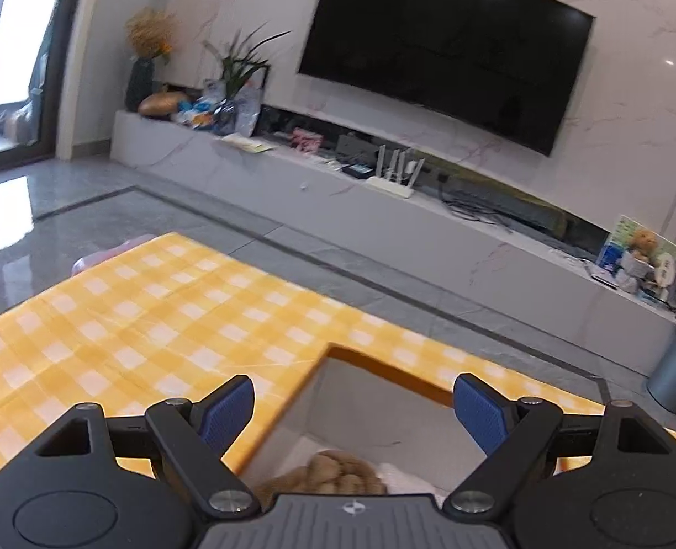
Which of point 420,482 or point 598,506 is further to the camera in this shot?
point 420,482

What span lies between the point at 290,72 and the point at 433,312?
4.374 ft

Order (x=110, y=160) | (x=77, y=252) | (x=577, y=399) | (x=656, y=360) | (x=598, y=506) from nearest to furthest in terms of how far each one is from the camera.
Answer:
(x=598, y=506) < (x=577, y=399) < (x=77, y=252) < (x=656, y=360) < (x=110, y=160)

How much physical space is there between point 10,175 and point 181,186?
1.036m

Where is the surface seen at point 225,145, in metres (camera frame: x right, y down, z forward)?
(-0.535, -0.610, 1.847)

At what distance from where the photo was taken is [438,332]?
1.413 metres

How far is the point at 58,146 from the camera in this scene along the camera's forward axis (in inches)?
77.84

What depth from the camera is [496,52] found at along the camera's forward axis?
1.430 m

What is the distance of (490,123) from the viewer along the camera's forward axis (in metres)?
1.554

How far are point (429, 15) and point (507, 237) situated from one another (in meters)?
1.012

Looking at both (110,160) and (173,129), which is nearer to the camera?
(173,129)

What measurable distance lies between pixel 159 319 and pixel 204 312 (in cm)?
5.9

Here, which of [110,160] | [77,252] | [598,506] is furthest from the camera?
[110,160]

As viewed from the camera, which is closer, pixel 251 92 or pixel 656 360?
pixel 656 360

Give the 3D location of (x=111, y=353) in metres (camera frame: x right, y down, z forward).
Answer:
(-0.243, 0.083, 0.389)

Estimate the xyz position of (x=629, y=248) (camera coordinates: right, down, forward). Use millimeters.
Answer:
(1320, -129, 1533)

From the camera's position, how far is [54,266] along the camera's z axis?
1.164m

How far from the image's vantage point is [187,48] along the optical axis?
2.000 m

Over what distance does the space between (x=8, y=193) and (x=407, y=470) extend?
2.125m

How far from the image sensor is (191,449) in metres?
0.075

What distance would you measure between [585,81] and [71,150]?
2723 mm

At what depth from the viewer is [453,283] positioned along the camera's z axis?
5.559 feet

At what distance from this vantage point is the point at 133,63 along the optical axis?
196.5 cm
